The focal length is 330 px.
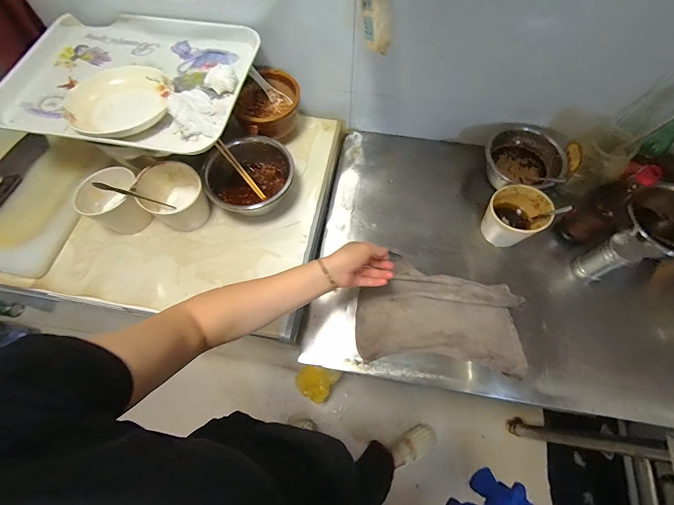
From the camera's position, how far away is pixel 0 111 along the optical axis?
0.564 m

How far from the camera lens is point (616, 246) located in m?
0.619

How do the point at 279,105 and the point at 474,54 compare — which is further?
the point at 279,105

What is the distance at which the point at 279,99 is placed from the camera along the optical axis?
30.01 inches

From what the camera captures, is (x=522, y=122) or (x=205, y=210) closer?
(x=205, y=210)

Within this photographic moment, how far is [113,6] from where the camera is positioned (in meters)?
0.784

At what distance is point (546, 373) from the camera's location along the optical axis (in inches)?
24.67

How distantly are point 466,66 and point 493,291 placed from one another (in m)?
0.455

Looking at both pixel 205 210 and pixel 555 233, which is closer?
pixel 205 210

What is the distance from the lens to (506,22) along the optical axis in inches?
23.04

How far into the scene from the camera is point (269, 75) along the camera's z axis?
0.735 m

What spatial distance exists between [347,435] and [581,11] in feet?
4.526

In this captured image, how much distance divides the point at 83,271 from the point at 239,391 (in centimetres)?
81.5

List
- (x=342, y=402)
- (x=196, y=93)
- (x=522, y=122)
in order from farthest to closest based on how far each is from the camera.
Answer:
1. (x=342, y=402)
2. (x=522, y=122)
3. (x=196, y=93)

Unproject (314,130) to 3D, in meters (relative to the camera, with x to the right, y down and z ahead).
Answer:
(-0.054, -0.290, 0.793)

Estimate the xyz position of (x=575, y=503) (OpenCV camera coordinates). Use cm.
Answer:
(82.8, 87.3, 115.7)

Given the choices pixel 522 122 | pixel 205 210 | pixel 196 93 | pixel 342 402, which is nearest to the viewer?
pixel 196 93

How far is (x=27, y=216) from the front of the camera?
0.676 metres

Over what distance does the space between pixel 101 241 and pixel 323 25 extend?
639 millimetres

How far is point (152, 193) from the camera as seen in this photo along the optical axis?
648mm

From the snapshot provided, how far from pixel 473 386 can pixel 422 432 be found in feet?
2.247

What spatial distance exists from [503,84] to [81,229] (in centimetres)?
89.4

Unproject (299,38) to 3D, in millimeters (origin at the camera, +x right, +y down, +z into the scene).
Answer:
(-83, -474, 737)
